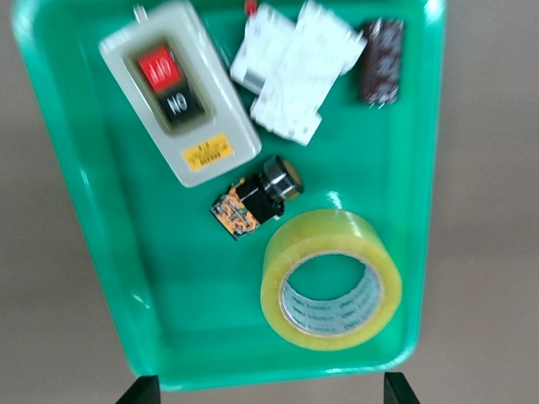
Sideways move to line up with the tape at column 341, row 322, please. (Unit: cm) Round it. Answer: 5 cm to the right, more or less.
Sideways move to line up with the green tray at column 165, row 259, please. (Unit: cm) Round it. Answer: 10 cm to the left, more or less.
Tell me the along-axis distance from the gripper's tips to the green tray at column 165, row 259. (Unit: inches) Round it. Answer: Close to 7 in.
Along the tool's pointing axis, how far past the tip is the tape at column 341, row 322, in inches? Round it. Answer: About 6 in along the axis.
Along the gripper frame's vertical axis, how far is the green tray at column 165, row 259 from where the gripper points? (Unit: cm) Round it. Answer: Move 3 cm up.
